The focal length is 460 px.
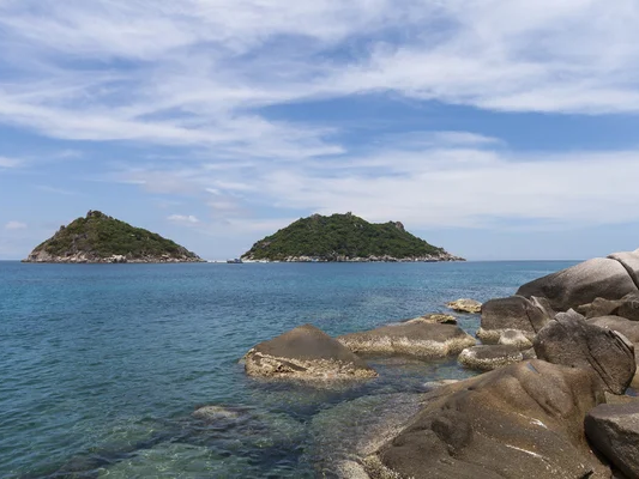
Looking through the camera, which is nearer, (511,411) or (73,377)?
(511,411)

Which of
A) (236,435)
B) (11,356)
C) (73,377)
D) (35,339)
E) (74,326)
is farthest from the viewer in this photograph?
(74,326)

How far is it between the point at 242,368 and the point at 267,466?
10222 millimetres

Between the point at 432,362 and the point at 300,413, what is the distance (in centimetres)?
979

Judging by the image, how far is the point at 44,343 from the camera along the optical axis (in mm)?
28476

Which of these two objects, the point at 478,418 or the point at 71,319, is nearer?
the point at 478,418

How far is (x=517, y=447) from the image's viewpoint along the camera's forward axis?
10552 millimetres

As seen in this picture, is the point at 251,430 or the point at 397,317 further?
the point at 397,317

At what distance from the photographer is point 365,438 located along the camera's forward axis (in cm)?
1307

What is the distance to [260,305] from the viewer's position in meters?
49.5

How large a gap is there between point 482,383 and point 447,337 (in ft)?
41.6

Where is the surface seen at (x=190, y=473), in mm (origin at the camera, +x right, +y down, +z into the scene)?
(-3146, 5711, 11377)

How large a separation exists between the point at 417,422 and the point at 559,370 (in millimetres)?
4245

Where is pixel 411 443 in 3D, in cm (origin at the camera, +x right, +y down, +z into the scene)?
(224, 495, 1115)

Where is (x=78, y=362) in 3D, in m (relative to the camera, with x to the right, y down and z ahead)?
(-11.98, 6.13, 23.45)

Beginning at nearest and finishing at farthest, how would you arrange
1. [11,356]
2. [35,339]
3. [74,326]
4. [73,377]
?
[73,377] → [11,356] → [35,339] → [74,326]

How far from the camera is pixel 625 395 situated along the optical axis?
48.6ft

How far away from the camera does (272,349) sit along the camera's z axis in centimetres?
2138

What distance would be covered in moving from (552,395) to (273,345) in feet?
41.9

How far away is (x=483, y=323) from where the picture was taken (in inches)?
1152

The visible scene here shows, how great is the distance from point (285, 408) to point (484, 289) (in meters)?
64.6

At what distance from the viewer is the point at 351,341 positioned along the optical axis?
82.8ft

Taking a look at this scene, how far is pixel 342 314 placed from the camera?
42.3 m
